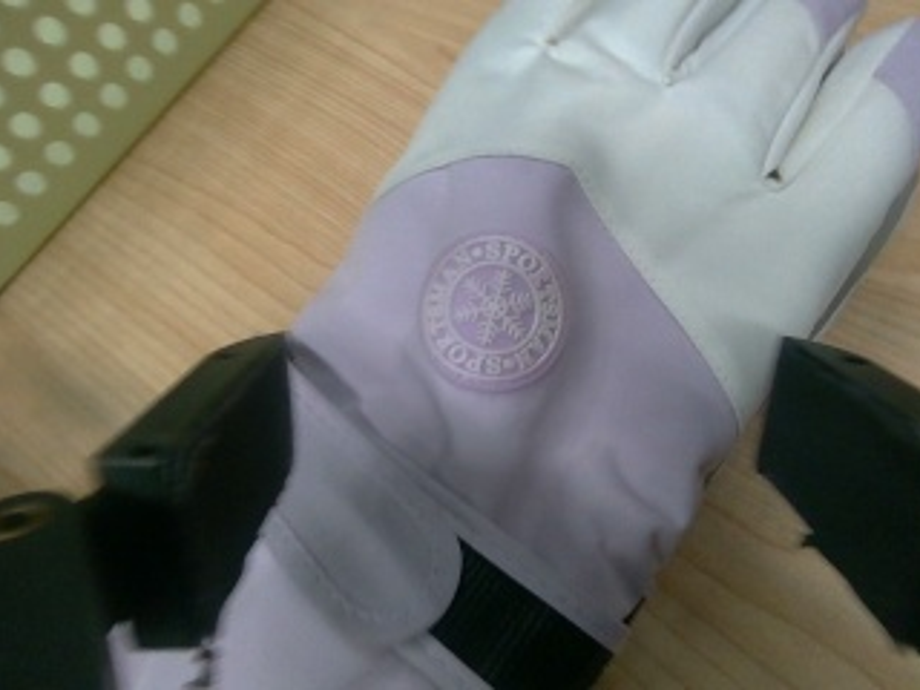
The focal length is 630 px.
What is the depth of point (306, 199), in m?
0.231
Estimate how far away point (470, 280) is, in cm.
12.0
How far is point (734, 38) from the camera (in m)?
0.133
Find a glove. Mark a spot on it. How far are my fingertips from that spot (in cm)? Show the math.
Where the fingertips would meet: pixel (514, 380), depth ≈ 11.2 cm
Glove: pixel (633, 217), depth ≈ 12.3 cm
Forward = object depth − fingertip depth = 12.3 − 11.2 = 1.1 cm
Right of the fingertips ≈ 2.4 cm
Down from the fingertips ≈ -3.2 cm
Straight-line distance = √(forward² + right² + down²) = √(1.1² + 2.4² + (-3.2)²) = 4.1 cm
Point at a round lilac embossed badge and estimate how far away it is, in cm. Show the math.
Pixel: (493, 294)
Edges: (493, 237), (493, 389)
Span in the image = 389 − 237 = 152 px
Actual span ≈ 2.9 cm
Distance from the camera = focal length × actual span ÷ span in the image = 630 × 2.9 ÷ 152 = 12.0 cm
